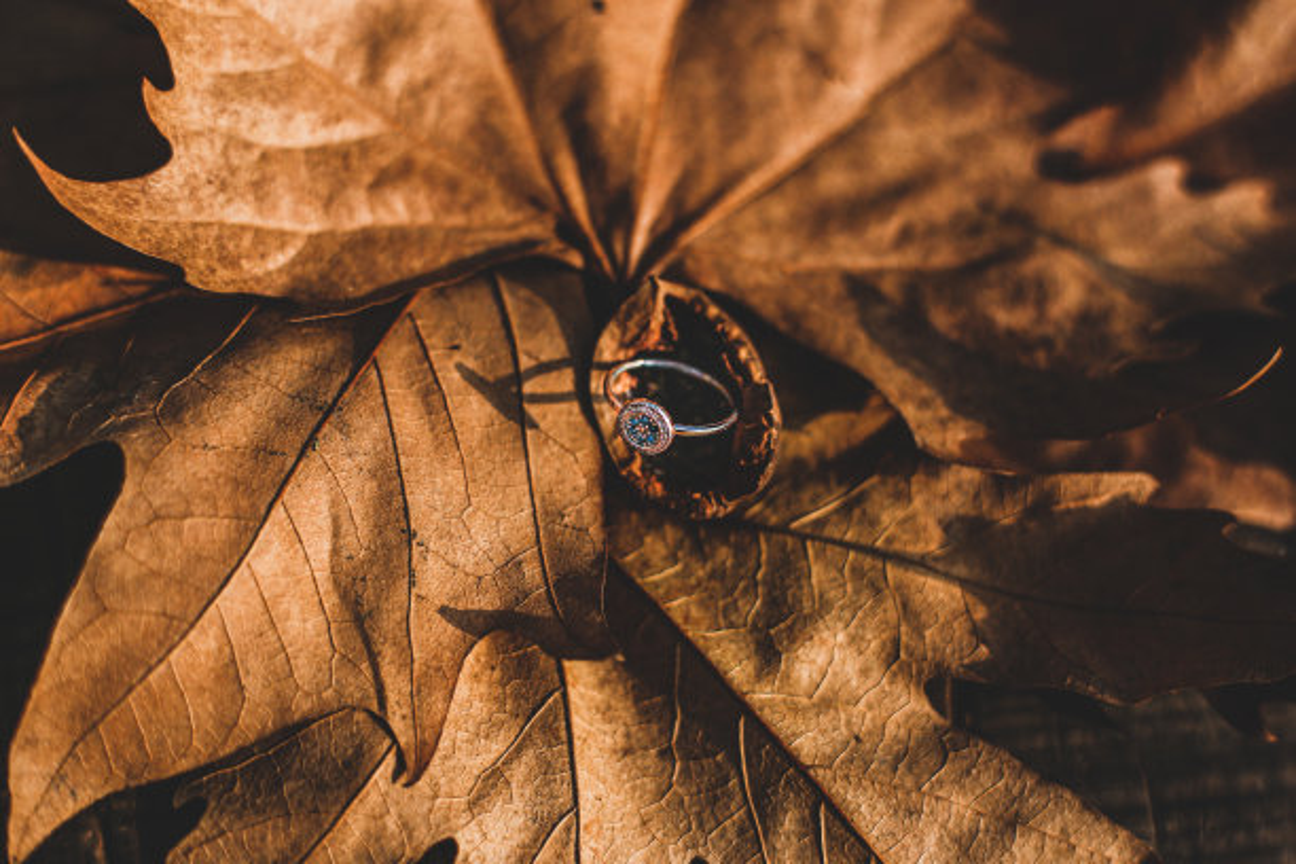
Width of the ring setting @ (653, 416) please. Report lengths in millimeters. Around 19 millimeters
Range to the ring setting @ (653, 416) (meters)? Around 0.144 meters
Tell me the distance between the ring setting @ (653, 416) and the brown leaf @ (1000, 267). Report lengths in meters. Around 0.055 meters
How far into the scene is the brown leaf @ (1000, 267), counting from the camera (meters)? Around 0.135 meters
